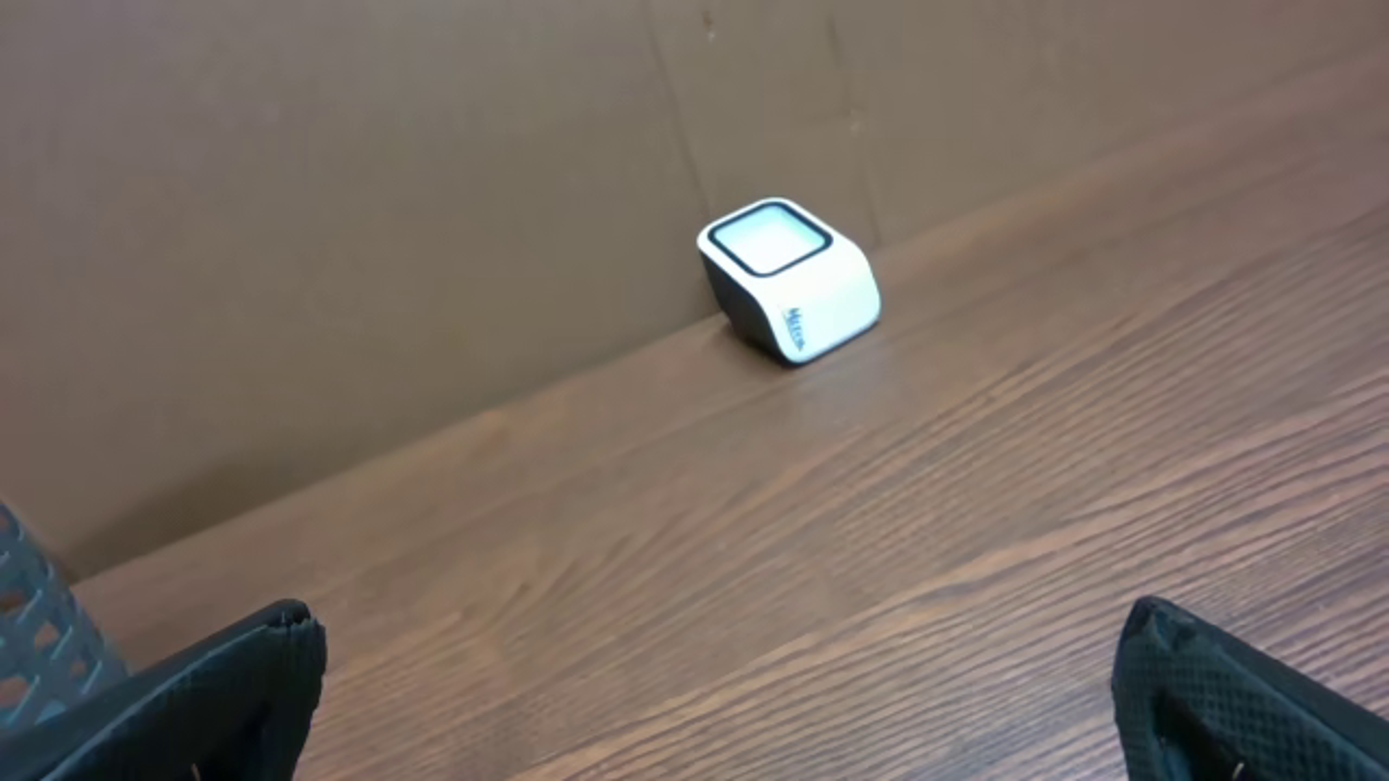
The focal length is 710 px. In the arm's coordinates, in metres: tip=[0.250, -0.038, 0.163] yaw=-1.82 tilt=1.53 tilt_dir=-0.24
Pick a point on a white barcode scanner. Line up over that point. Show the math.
White barcode scanner: pixel (793, 283)
Going straight down, the gripper lands: below the image
Offset right in the image ≈ 0.037 m
Offset up in the image ≈ 0.403 m
Image right, in the arm's axes = (cos(yaw), sin(yaw)) = (cos(-1.82), sin(-1.82)) = (-0.247, -0.969)
Image up, in the arm's axes = (-sin(yaw), cos(yaw)) = (0.969, -0.247)
Move = offset right × image right + offset up × image up = 0.037 × (-0.247, -0.969) + 0.403 × (0.969, -0.247) = (0.381, -0.135) m
Target = tip + move = (0.250, -0.038) + (0.381, -0.135) = (0.631, -0.173) m
Distance to move = √(0.381² + (-0.135)²) = 0.404 m
Already lined up (within 0.02 m)? 0.404 ≥ 0.02, so no
